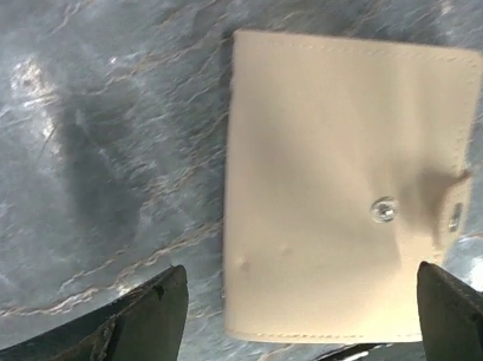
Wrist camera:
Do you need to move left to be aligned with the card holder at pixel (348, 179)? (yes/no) no
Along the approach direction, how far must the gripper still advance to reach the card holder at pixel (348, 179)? Looks like 1.1 inches.
